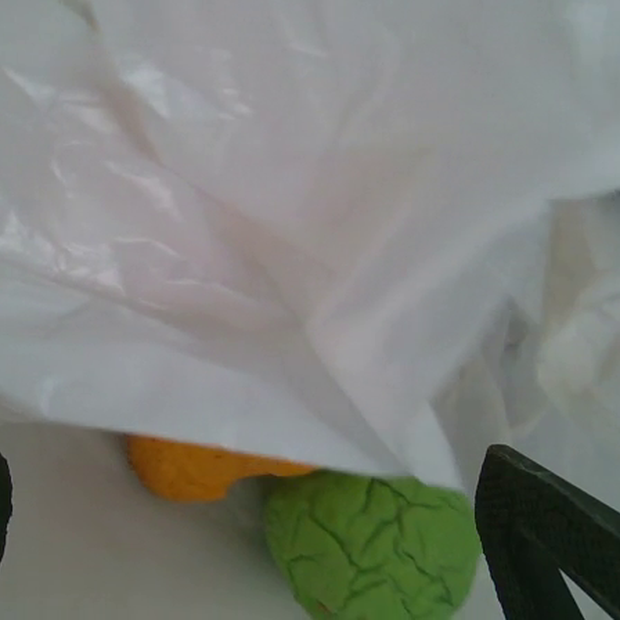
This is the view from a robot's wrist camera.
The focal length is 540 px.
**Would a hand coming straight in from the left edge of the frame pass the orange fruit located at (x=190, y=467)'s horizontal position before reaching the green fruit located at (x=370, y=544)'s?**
yes

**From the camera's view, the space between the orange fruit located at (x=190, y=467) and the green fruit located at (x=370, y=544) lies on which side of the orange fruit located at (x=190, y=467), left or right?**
right

